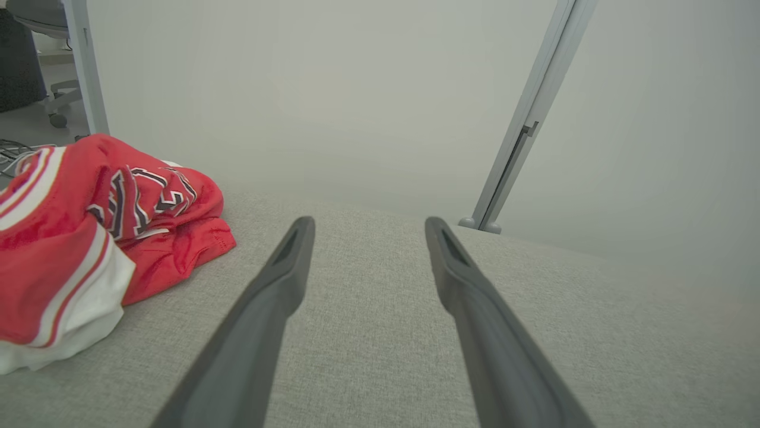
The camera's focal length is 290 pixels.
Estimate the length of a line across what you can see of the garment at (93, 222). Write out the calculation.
True size ≈ 13.4 cm
Edges: (72, 143), (120, 318)
Apparent size = √((120 − 72)² + (318 − 143)²) = 181 px
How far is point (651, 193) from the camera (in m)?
0.66
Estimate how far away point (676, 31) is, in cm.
51.0
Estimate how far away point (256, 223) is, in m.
0.35
